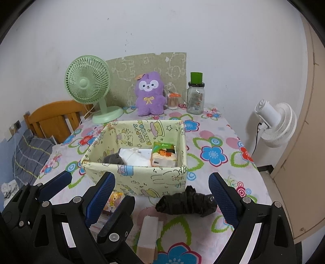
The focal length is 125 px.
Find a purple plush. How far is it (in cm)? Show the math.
Location: (150, 95)
Edges: (135, 95), (163, 92)
Span in the image = sqrt((163 - 135)^2 + (95 - 92)^2) = 28 px
True span: about 12.9 cm
Distance from the camera = focal length * true span / span in the image = 125 * 12.9 / 28 = 57.6 cm
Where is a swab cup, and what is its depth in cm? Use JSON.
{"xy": [173, 100], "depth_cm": 57.5}
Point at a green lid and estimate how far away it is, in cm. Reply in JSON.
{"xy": [196, 78], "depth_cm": 45.9}
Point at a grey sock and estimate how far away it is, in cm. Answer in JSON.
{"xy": [113, 159], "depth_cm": 23.7}
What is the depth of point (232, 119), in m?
0.69
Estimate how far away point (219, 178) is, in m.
0.10
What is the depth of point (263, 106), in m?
0.47
